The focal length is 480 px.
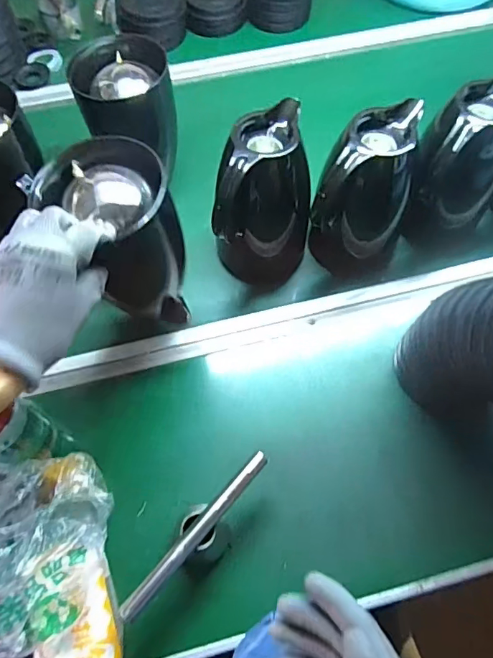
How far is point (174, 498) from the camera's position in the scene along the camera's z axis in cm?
62.5

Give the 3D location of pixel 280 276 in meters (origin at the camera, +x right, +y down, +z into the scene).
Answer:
(0.052, -0.077, 0.728)

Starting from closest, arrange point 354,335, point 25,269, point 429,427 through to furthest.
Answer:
point 25,269 < point 429,427 < point 354,335

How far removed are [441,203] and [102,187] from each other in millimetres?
446

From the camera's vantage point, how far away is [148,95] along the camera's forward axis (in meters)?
0.647

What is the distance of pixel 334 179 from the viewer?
1.835 ft

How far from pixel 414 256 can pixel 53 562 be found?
2.152 ft

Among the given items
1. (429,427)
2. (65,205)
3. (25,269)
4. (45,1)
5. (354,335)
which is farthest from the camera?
(45,1)

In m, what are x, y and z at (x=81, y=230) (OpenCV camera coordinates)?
(-0.134, -0.080, 0.397)

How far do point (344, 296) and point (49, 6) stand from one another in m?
0.805

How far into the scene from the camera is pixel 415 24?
1031 mm

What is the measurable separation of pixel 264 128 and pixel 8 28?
0.624 metres

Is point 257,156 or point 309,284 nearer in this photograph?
point 257,156

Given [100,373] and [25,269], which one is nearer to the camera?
[25,269]

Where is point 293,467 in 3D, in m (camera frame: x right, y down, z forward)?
(0.057, 0.168, 0.581)

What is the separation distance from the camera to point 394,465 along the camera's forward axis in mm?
573

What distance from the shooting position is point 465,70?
91.6 centimetres

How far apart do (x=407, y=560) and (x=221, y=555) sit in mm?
210

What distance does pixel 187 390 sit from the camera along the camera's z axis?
2.132 ft

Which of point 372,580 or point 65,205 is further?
point 372,580

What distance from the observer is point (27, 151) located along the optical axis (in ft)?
2.093

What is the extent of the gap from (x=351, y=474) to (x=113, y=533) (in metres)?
0.313

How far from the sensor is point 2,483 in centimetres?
49.5
